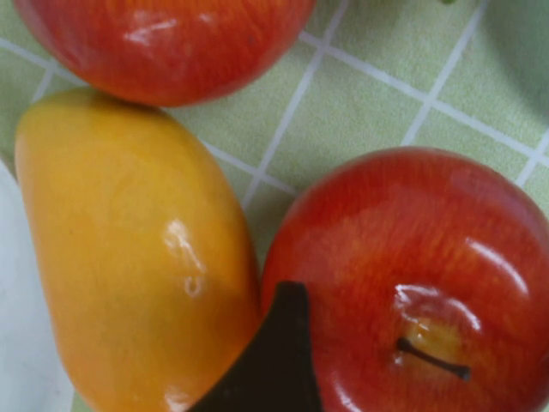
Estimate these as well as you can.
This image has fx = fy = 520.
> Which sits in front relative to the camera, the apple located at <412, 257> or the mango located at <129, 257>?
the apple
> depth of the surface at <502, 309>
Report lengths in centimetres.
10.9 cm
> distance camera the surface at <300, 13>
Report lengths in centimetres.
11.9 cm
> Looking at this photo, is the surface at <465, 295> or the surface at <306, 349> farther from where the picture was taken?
the surface at <465, 295>
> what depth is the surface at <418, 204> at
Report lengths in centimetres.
11.3 cm
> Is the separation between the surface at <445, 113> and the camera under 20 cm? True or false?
true
